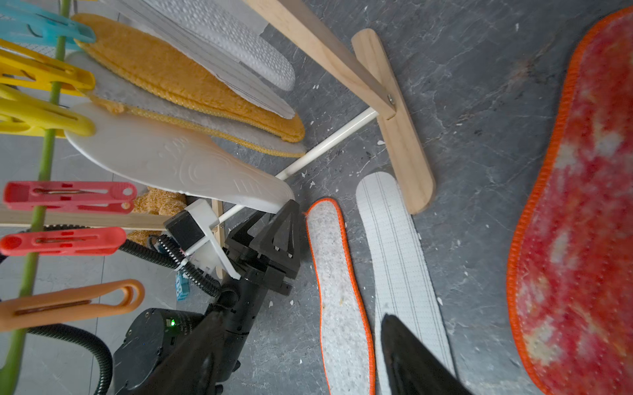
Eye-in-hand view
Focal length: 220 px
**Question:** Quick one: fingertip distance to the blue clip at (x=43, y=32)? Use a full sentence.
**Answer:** The blue clip at (x=43, y=32) is located 24 centimeters from the end effector's fingertips.

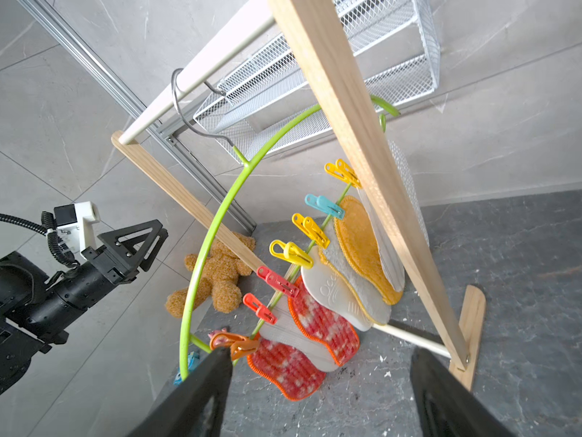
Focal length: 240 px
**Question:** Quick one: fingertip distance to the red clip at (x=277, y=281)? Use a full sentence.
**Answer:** The red clip at (x=277, y=281) is located 18 centimeters from the end effector's fingertips.

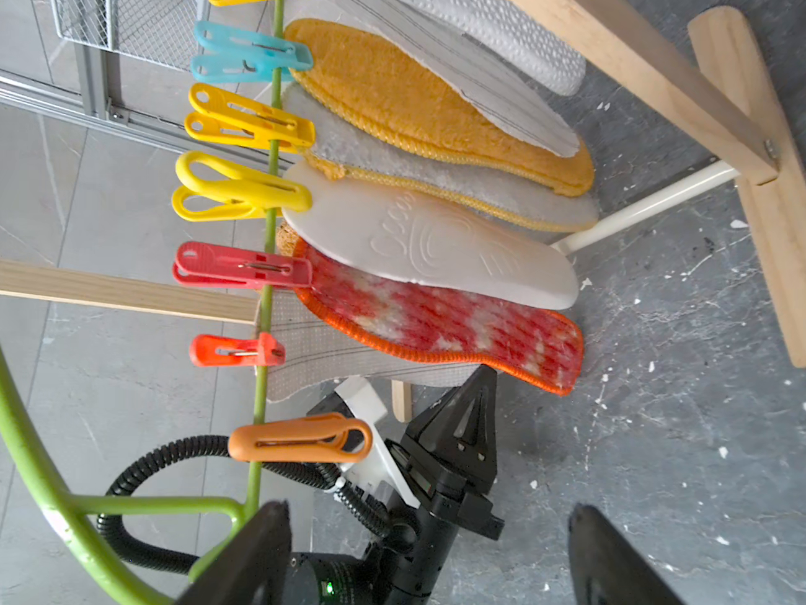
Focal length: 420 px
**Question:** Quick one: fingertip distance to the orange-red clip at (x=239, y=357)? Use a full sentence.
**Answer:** The orange-red clip at (x=239, y=357) is located 10 centimeters from the end effector's fingertips.

